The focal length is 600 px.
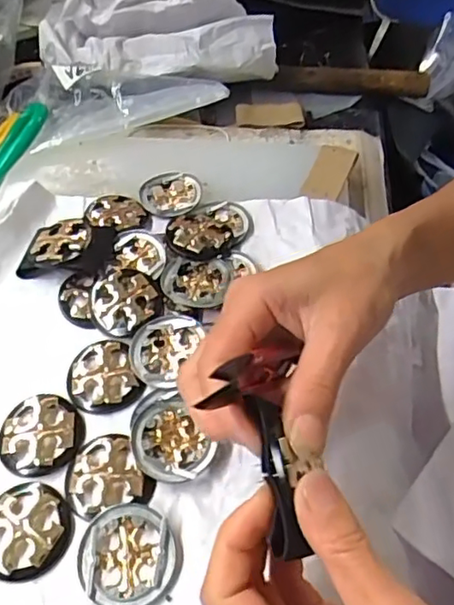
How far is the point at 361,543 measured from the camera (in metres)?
0.21

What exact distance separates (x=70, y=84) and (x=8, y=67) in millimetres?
162

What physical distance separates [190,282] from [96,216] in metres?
0.09

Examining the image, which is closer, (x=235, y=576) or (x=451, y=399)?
(x=235, y=576)

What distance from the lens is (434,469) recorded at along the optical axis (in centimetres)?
32.7

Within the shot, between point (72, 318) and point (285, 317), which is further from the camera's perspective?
point (72, 318)

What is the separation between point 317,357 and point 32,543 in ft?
0.54

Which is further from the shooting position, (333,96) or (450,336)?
(333,96)

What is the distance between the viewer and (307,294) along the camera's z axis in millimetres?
261

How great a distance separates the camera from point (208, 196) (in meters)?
0.42

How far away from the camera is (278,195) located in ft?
1.40

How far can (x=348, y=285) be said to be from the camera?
0.26 meters

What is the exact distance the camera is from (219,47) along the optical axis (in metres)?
0.52

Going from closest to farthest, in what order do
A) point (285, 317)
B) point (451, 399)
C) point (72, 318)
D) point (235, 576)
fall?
1. point (235, 576)
2. point (285, 317)
3. point (72, 318)
4. point (451, 399)

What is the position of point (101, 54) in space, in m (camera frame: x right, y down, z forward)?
(-0.110, -0.218, 0.512)

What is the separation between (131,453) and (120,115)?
280 millimetres

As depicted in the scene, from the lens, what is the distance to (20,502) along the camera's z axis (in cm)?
30.5

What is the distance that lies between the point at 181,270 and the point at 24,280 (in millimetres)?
104

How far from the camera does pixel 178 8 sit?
1.645 ft

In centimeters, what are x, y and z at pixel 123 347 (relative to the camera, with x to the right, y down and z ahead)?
(-6.1, 2.6, 35.4)

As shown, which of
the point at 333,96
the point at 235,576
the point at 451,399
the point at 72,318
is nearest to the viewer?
the point at 235,576

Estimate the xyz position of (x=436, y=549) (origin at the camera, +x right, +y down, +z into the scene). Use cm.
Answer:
(10.2, 12.0, 30.2)

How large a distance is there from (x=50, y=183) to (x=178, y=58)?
167 mm
